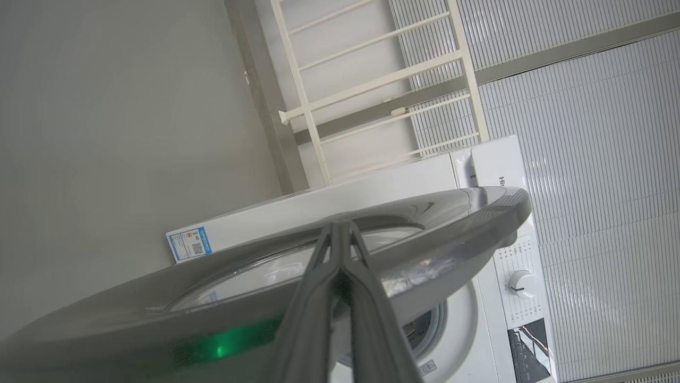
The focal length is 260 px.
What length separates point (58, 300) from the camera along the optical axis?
45.2cm
